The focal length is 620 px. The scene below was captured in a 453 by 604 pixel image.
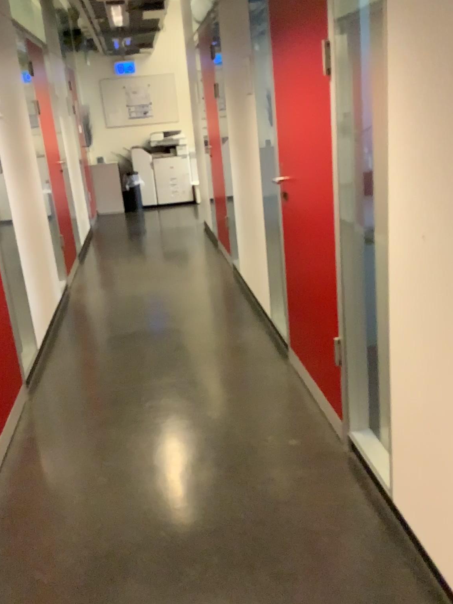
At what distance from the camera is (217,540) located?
2184 millimetres

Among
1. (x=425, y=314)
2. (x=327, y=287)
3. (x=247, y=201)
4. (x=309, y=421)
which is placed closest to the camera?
(x=425, y=314)

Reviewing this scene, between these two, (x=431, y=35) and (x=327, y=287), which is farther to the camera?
(x=327, y=287)

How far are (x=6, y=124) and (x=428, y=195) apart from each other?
2938 millimetres

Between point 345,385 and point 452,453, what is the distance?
1085 millimetres

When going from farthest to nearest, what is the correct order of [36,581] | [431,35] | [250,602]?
[36,581] > [250,602] > [431,35]

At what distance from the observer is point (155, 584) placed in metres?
2.00

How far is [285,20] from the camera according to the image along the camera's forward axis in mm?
2740

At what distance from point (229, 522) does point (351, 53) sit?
5.69ft

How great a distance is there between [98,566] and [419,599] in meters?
1.02

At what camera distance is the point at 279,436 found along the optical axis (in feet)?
9.24

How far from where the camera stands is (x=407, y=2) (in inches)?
61.5

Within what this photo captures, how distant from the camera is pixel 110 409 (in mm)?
3215

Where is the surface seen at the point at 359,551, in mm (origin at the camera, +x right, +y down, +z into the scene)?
(437, 819, 2059)

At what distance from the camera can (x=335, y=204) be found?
248 centimetres

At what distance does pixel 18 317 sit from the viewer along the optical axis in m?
3.47

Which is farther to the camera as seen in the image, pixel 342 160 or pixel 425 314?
pixel 342 160

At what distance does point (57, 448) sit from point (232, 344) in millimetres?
1390

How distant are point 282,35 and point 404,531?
2.12m

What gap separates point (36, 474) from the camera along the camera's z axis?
2.68 meters

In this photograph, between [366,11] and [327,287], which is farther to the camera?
[327,287]

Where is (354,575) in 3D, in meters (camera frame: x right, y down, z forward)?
(0.40, 0.85, 1.96)

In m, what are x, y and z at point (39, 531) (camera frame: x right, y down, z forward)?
(-0.69, 0.85, 2.31)
